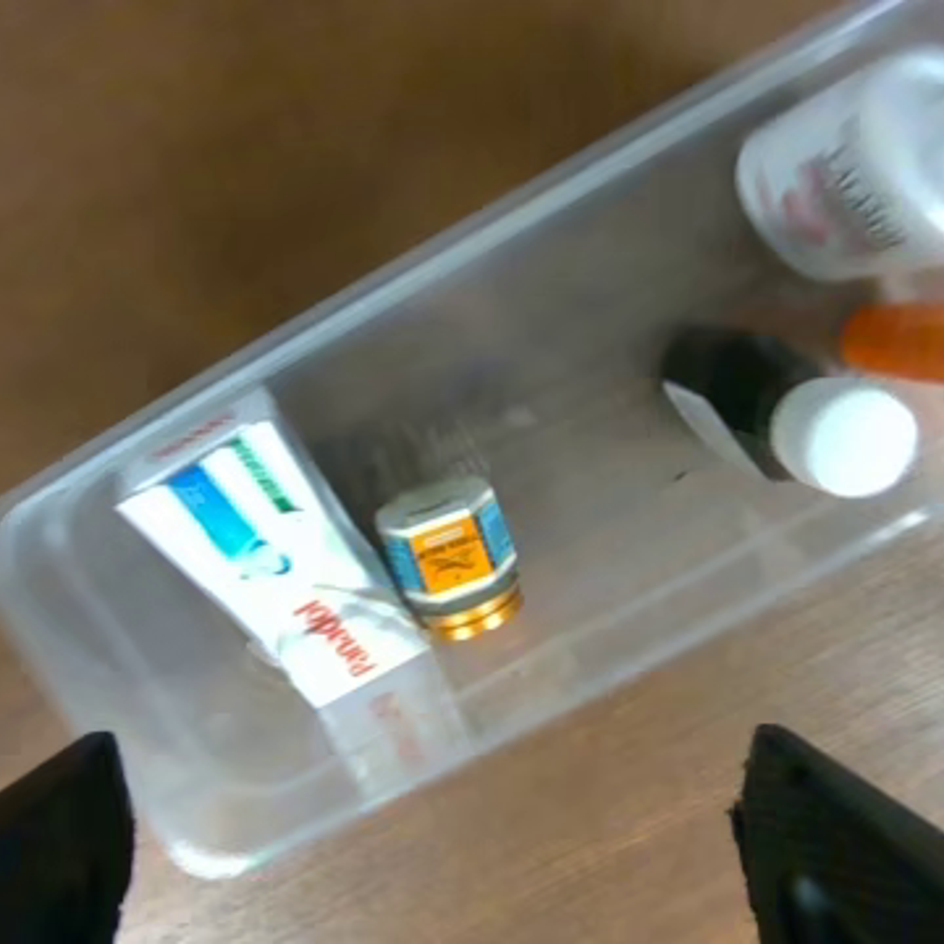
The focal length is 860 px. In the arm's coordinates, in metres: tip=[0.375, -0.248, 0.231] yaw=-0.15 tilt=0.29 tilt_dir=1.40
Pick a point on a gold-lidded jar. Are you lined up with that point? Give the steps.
Gold-lidded jar: pixel (444, 533)
Where the gripper would land: (437, 460)
Gap right in the image ≈ 0.003 m
Gap up in the image ≈ -0.020 m
Image right, in the arm's axes = (cos(yaw), sin(yaw)) = (cos(-0.15), sin(-0.15)) = (0.989, -0.149)
Image up, in the arm's axes = (-sin(yaw), cos(yaw)) = (0.149, 0.989)
Move = gap right × image right + gap up × image up = 0.003 × (0.989, -0.149) + (-0.020) × (0.149, 0.989) = (0.000, -0.020) m
Target = tip + move = (0.375, -0.248) + (0.000, -0.020) = (0.375, -0.268) m
Distance to move = √(0.000² + (-0.020)²) = 0.02000 m
Lined up (within 0.02 m)? 0.02000 ≥ 0.02, so no
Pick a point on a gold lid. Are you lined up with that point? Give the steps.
Gold lid: pixel (454, 628)
Where the gripper would land: (437, 460)
Gap right in the image ≈ 0.008 m
Gap up in the image ≈ -0.057 m
Image right, in the arm's axes = (cos(yaw), sin(yaw)) = (cos(-0.15), sin(-0.15)) = (0.989, -0.149)
Image up, in the arm's axes = (-sin(yaw), cos(yaw)) = (0.149, 0.989)
Move = gap right × image right + gap up × image up = 0.008 × (0.989, -0.149) + (-0.057) × (0.149, 0.989) = (-0.001, -0.058) m
Target = tip + move = (0.375, -0.248) + (-0.001, -0.058) = (0.374, -0.306) m
Distance to move = √((-0.001)² + (-0.058)²) = 0.058 m
Lined up (within 0.02 m)? 0.058 ≥ 0.02, so no
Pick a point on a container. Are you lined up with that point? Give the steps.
Container: pixel (502, 336)
Where the gripper would land: (437, 460)
Gap right in the image ≈ 0.025 m
Gap up in the image ≈ 0.047 m
Image right, in the arm's axes = (cos(yaw), sin(yaw)) = (cos(-0.15), sin(-0.15)) = (0.989, -0.149)
Image up, in the arm's axes = (-sin(yaw), cos(yaw)) = (0.149, 0.989)
Move = gap right × image right + gap up × image up = 0.025 × (0.989, -0.149) + 0.047 × (0.149, 0.989) = (0.032, 0.043) m
Target = tip + move = (0.375, -0.248) + (0.032, 0.043) = (0.407, -0.205) m
Distance to move = √(0.032² + 0.043²) = 0.054 m
Lined up (within 0.02 m)? 0.054 ≥ 0.02, so no
